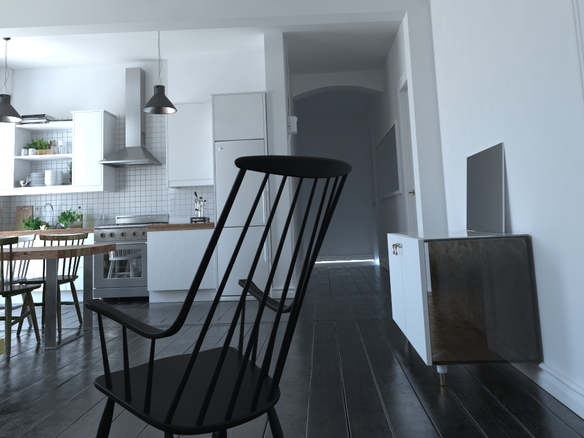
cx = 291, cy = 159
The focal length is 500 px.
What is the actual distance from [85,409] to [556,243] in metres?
2.32

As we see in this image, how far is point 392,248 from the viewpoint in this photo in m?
3.47

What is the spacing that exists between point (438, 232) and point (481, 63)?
1.41 meters

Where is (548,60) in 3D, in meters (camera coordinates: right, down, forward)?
(1.14, -0.44, 2.23)

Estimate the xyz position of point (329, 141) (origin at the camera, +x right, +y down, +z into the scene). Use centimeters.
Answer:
(81, -37, 1067)

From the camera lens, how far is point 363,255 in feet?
33.9

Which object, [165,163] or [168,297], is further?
[165,163]

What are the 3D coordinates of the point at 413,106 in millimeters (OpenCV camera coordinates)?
(1051, -458, 4356)

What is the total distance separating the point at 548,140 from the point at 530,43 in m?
0.49

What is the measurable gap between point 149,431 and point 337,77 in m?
6.26

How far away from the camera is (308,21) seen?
4624mm

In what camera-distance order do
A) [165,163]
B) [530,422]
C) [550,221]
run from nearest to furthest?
[530,422], [550,221], [165,163]

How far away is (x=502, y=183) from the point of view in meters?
2.80

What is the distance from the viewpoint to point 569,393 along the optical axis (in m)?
2.15

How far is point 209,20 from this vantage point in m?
4.56

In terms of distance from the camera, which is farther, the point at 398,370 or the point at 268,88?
the point at 268,88

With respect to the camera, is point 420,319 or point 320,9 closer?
point 420,319

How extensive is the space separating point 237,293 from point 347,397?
10.8ft

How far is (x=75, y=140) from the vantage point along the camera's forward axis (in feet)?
21.0

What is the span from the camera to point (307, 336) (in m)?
3.73

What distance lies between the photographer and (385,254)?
8.45 m

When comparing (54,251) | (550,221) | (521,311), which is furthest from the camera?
(521,311)

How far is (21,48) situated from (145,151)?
76.7 inches
